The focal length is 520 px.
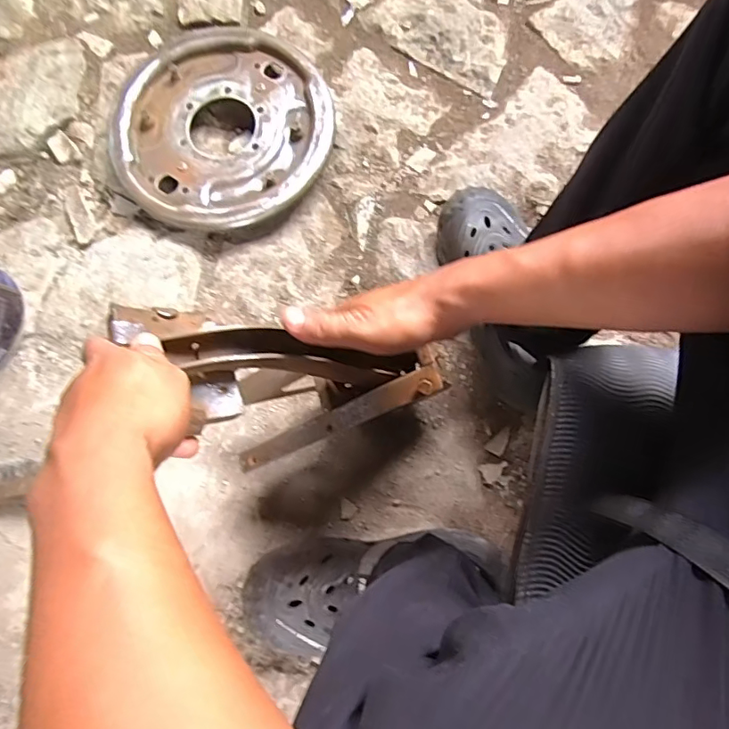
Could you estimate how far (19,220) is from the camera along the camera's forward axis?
2.400 feet

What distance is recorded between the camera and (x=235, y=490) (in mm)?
634

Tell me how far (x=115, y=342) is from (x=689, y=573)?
356 millimetres

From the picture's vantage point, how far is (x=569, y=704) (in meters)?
0.206

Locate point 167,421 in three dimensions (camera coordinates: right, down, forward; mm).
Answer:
(-103, 30, 273)

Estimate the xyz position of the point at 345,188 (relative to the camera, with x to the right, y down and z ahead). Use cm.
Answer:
(-2.6, -24.2, 71.7)

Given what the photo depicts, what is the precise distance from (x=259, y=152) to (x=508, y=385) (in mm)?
446

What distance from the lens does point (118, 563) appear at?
188mm

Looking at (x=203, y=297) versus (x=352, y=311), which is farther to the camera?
(x=203, y=297)

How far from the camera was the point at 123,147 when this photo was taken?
2.283ft

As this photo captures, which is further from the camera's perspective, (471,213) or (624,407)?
(471,213)

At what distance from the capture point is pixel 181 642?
0.558 ft

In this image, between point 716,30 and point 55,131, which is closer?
point 716,30

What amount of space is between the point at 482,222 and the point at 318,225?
0.223m

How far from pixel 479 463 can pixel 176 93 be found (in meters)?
0.641

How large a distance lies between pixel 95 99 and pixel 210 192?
0.846ft

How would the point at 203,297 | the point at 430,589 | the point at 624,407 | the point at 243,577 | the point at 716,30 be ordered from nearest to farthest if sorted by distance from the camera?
the point at 716,30 → the point at 430,589 → the point at 624,407 → the point at 243,577 → the point at 203,297

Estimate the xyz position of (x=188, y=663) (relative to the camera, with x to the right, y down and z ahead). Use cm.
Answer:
(-5.6, 9.5, 16.5)

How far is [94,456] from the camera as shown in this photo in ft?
0.734

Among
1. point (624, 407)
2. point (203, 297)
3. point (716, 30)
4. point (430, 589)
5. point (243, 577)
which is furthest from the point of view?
point (203, 297)

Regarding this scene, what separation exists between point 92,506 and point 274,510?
1.410ft

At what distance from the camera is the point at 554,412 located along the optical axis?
0.492 metres

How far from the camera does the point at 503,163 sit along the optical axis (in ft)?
2.292
